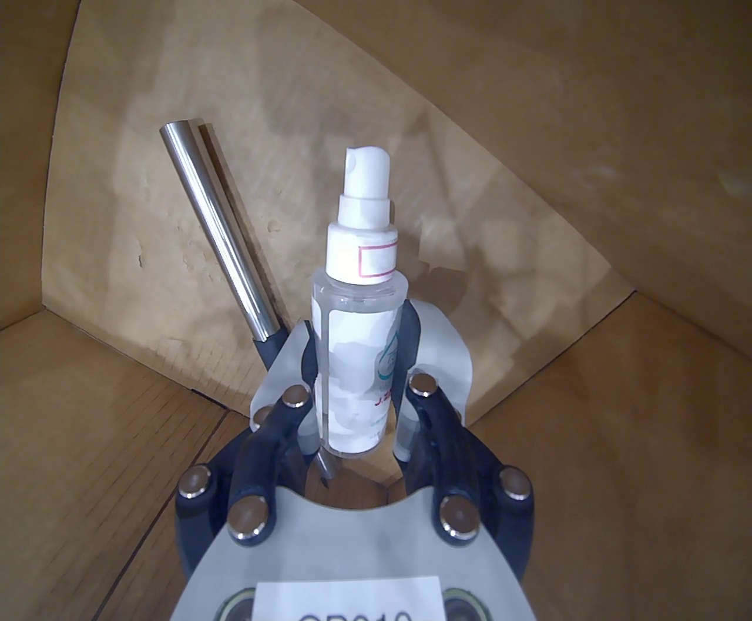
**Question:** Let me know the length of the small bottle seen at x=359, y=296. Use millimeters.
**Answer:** I'd guess 122 millimeters.

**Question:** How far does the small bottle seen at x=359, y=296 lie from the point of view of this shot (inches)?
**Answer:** Around 3.8 inches.

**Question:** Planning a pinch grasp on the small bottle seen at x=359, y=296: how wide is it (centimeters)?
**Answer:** 3.3 centimeters wide.

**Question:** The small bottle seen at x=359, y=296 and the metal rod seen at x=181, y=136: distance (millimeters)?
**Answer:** Just about 104 millimeters.

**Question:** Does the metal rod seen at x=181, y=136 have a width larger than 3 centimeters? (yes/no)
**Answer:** No

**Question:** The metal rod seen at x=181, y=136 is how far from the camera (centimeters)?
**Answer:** 11.3 centimeters or so.

